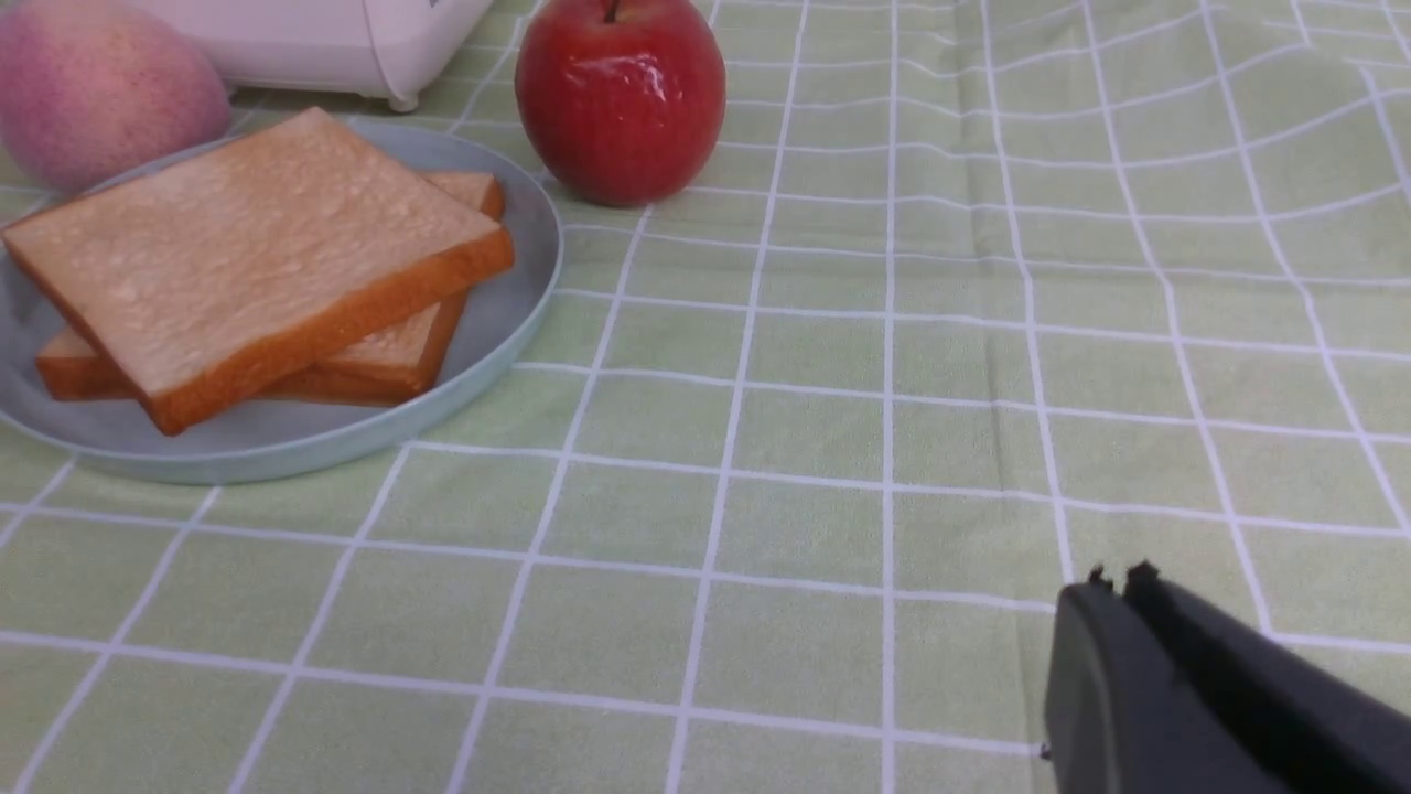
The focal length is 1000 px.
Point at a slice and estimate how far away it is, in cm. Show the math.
Position in the image: (223, 268)
Edges: (83, 335), (412, 171)
Size in pixels = √((412 − 83)² + (335 − 171)²) = 368 px
True size ≈ 11.3 cm
Distance from the camera = focal length × true size ÷ size in pixels = 1000 × 11.3 ÷ 368 = 30.7 cm
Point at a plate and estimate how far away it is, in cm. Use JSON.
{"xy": [277, 439], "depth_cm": 29.9}
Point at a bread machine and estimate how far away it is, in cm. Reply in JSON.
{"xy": [369, 47], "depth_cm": 40.6}
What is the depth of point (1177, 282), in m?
0.355
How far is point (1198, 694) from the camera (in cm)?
8.9
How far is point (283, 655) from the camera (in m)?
0.248
